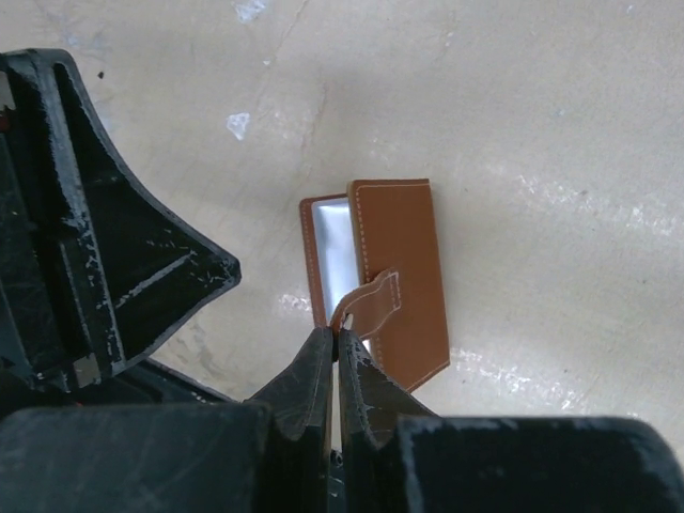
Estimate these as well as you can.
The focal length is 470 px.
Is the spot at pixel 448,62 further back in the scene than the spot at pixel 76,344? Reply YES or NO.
YES.

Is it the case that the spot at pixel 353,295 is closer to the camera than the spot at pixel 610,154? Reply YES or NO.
YES.

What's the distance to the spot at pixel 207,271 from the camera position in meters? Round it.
0.20 metres.

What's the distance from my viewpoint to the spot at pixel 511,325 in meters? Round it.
0.26 metres.

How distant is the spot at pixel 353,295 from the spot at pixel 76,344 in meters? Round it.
0.09 metres.

